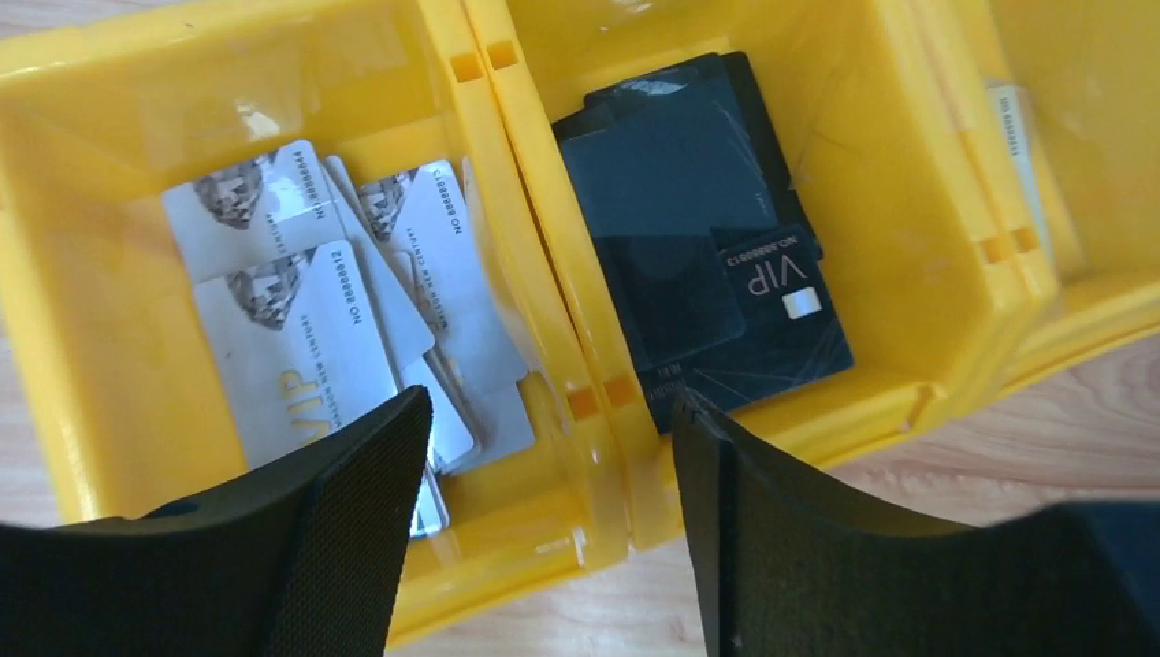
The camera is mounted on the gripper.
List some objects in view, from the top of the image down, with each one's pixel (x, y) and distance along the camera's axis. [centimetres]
1. yellow plastic bin: [1085, 71]; 23.1 cm
2. black card: [657, 189]; 21.1 cm
3. yellow plastic bin: [933, 274]; 17.7 cm
4. black card: [794, 337]; 20.6 cm
5. yellow plastic bin: [129, 405]; 14.5 cm

